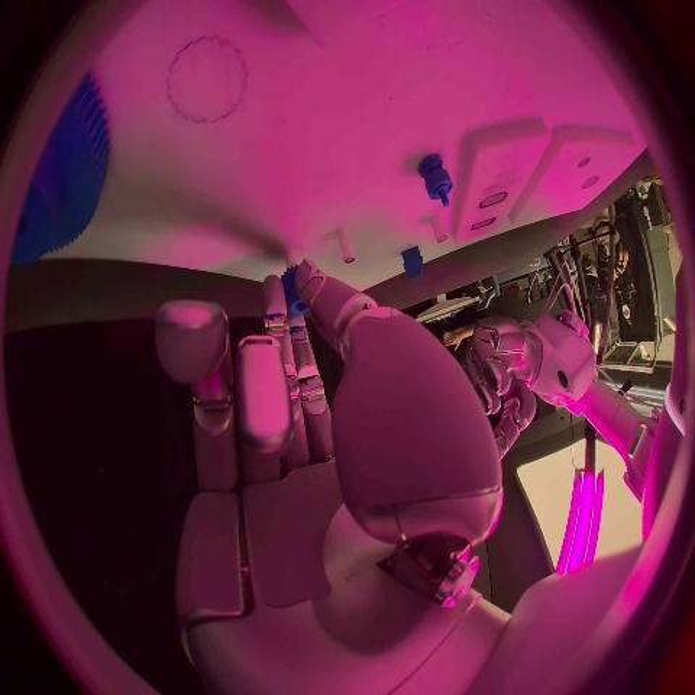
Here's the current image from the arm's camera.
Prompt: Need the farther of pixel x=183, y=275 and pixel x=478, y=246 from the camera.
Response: I think pixel x=478, y=246.

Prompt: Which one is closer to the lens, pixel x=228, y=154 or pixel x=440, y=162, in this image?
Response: Pretty sure it's pixel x=228, y=154.

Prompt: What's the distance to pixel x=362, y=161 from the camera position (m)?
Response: Estimated at 0.073 meters.

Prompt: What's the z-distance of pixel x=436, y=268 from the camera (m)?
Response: Its depth is about 0.274 meters.

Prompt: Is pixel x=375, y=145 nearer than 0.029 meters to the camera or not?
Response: No

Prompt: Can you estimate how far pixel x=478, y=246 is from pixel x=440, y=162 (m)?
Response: Somewhere around 0.207 meters.

